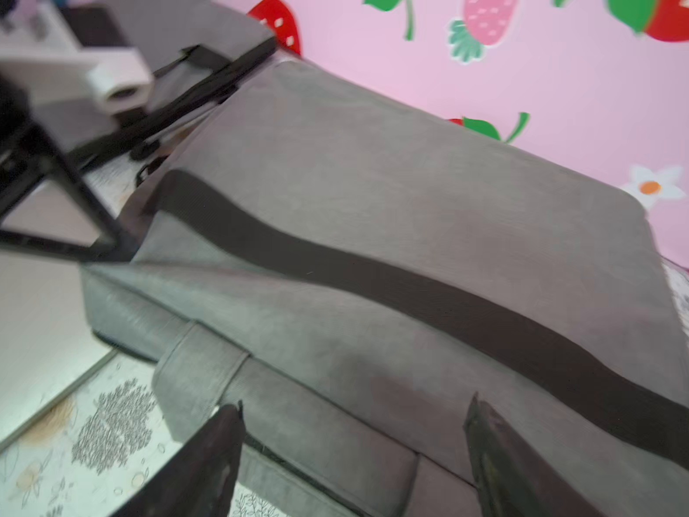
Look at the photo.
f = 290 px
Operator: Distance between end-effector fingertips and the dark strap @ <637, 415> (inches)?
Robot: Approximately 8.1in
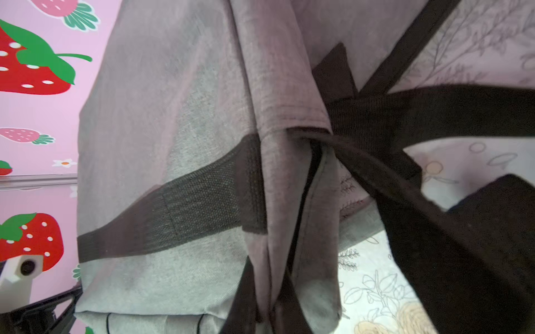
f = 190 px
Operator: Distance between end-effector fingertips and the bag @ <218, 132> (inches)?
Robot: Approximately 2.9in
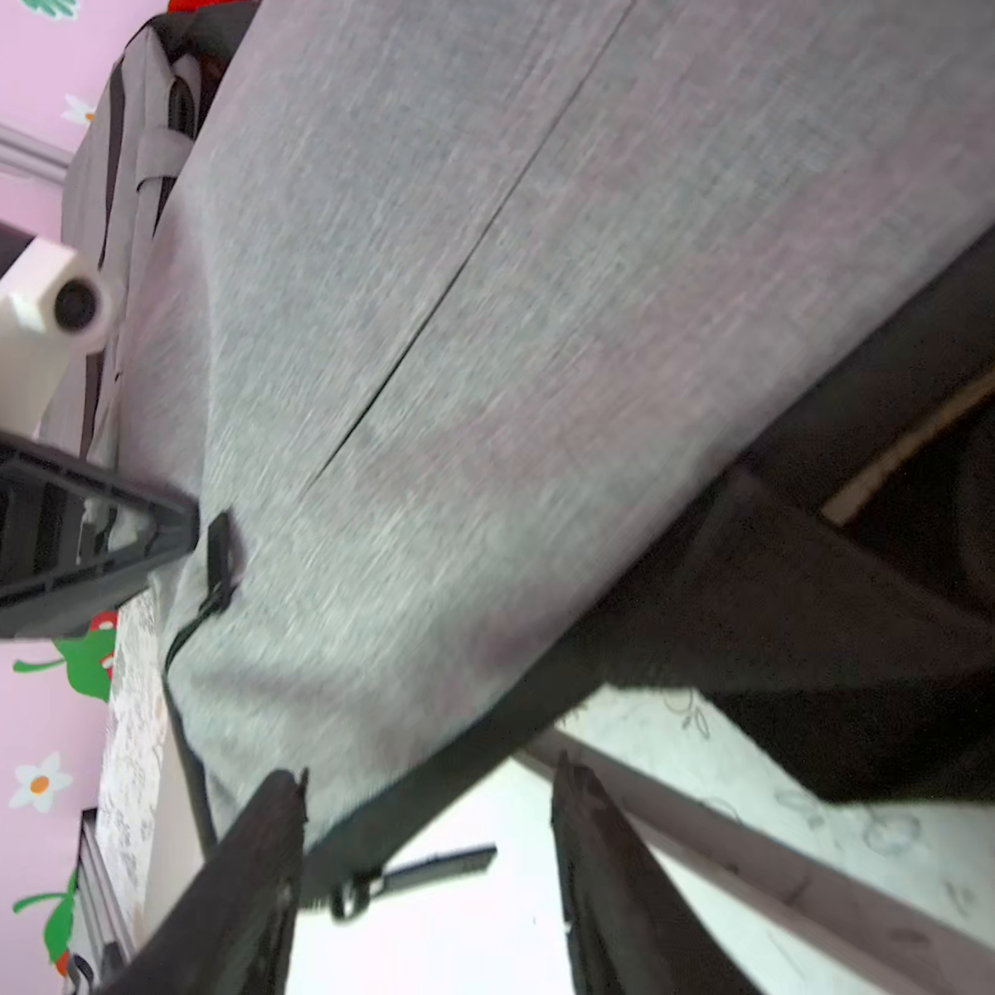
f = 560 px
Operator: Distance between end-effector fingertips and the small zip slider @ <453, 865> (inches)?
Robot: Approximately 3.7in
